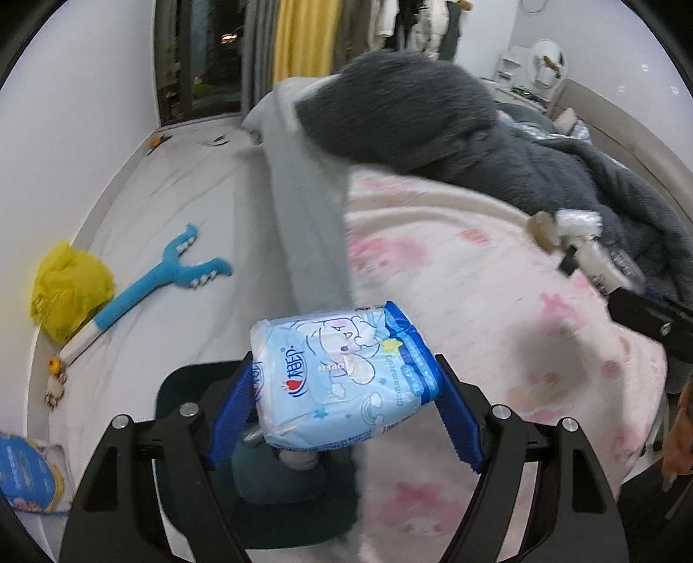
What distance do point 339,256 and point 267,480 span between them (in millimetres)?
451

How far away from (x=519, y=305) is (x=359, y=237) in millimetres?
143

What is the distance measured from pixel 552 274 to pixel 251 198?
1005 millimetres

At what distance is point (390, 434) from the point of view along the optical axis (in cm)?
16.9

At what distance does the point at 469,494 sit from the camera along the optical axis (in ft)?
0.358

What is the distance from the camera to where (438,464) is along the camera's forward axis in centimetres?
13.2

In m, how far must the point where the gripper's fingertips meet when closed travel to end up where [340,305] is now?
0.122

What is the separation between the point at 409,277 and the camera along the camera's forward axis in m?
0.193

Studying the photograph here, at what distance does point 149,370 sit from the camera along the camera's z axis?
0.500 metres

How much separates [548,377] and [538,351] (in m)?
0.021

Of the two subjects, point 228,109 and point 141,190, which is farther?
point 228,109

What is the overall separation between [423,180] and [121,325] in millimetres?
807

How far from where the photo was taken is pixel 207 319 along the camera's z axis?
0.619 metres

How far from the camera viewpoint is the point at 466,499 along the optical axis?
0.356 ft

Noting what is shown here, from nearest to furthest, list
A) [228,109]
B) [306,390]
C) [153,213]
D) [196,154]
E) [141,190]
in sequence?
1. [306,390]
2. [153,213]
3. [141,190]
4. [196,154]
5. [228,109]

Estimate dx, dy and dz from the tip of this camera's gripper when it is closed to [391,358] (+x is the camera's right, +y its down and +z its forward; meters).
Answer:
(0.019, -0.007, -0.028)

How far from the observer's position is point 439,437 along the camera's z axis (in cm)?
13.7

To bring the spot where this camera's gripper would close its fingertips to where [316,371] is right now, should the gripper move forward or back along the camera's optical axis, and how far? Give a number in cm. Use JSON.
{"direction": "back", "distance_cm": 3.5}

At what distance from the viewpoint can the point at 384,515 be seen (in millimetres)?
144

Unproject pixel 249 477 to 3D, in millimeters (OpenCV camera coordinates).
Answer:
(-186, 370, 398)

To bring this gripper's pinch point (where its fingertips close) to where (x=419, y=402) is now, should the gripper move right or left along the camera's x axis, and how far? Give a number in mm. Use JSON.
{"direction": "right", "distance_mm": 29}

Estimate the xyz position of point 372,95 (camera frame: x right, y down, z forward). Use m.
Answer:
(0.026, -0.182, 0.204)

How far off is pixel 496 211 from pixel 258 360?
0.279 m

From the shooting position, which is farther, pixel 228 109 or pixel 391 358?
pixel 228 109

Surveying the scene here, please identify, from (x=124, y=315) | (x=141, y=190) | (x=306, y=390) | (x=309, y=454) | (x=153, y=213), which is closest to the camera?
(x=306, y=390)

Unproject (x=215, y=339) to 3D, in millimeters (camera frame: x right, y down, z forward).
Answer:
(-314, 127, 588)

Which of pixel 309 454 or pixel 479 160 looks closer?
pixel 479 160
